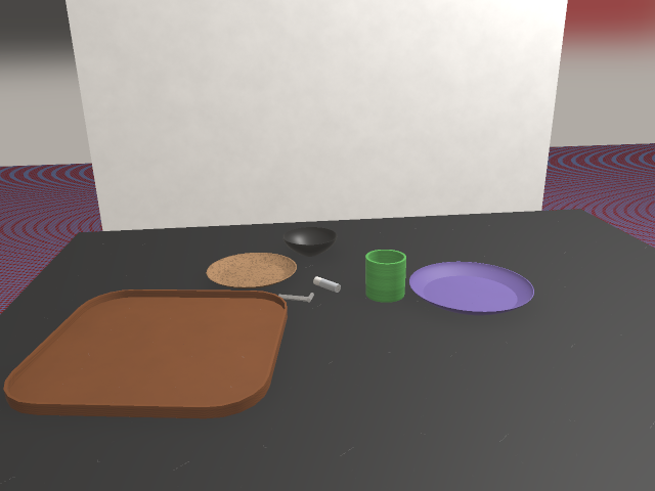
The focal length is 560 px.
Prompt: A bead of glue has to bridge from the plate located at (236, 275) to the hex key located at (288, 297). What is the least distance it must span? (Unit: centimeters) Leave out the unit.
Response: 2.8

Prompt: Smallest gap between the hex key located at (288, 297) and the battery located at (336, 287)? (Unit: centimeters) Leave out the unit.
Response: 3.0

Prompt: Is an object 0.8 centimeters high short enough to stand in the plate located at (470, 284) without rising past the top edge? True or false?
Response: true

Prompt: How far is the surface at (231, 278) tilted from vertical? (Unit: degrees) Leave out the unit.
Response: 89

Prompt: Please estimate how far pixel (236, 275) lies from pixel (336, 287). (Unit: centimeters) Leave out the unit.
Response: 19.0

